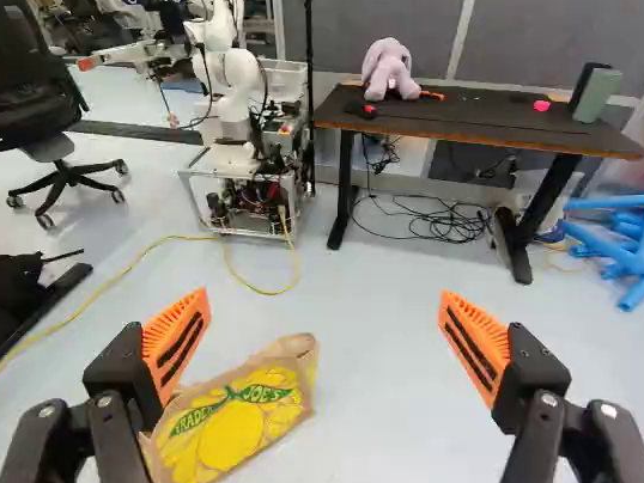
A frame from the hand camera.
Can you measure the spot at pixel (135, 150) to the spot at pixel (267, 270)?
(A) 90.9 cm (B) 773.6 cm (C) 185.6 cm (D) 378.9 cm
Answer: (C)
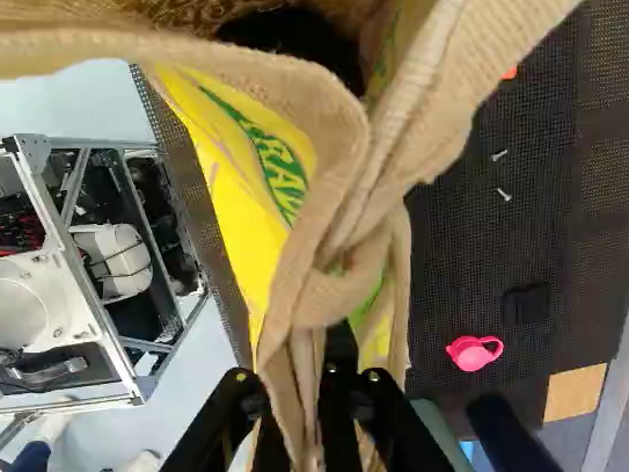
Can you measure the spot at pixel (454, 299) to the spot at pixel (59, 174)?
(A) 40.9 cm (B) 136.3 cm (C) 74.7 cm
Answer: (C)
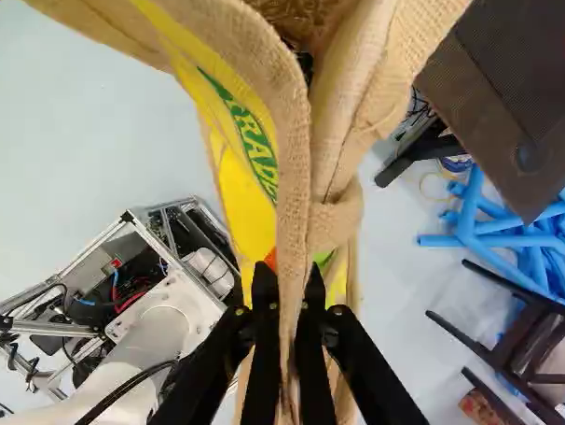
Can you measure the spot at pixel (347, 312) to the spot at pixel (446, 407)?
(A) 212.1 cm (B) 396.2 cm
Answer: (A)
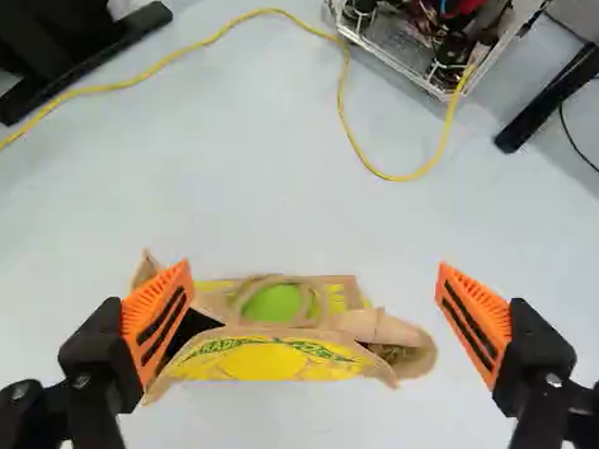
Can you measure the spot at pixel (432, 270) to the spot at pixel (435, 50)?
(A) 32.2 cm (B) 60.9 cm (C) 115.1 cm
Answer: (B)
